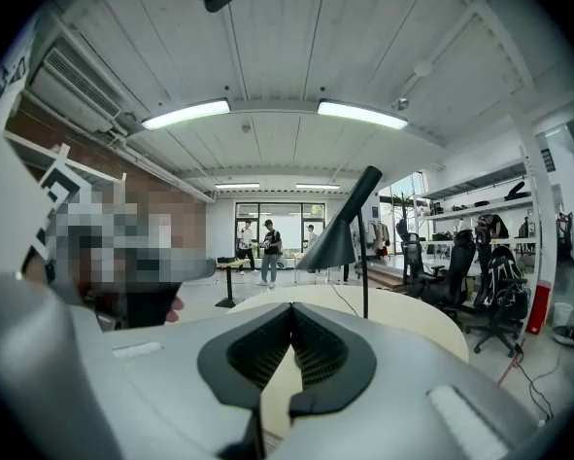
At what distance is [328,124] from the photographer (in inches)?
69.98

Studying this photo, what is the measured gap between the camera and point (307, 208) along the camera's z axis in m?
4.241

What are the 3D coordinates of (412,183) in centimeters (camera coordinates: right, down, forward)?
(435.6, -166.2, 401.8)

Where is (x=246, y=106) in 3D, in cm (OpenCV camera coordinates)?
(-47.5, -139.7, 135.7)

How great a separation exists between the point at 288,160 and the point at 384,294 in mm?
2825

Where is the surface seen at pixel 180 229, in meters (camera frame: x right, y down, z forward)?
(-2.822, -0.034, 3.420)

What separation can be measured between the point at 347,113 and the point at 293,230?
328.5 centimetres

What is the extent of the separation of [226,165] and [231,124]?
130.2 cm

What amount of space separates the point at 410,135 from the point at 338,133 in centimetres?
108.4

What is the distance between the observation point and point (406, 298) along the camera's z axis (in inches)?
22.68

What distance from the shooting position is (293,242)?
13.852 feet

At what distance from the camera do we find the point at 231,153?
2.515 meters

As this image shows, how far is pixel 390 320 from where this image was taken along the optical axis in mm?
426

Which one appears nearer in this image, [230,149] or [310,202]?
[230,149]

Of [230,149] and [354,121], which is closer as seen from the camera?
[354,121]

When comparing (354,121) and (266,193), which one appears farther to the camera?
(266,193)

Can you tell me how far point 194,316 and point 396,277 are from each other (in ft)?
12.591

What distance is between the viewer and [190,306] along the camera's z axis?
185.9cm

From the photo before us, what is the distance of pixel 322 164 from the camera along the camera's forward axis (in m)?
2.944

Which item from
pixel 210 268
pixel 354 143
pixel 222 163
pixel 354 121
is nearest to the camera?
pixel 210 268

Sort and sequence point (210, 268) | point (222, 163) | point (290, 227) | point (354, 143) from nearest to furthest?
point (210, 268) < point (354, 143) < point (222, 163) < point (290, 227)

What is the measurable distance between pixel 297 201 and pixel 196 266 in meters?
4.253

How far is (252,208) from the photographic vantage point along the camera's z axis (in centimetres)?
428.4
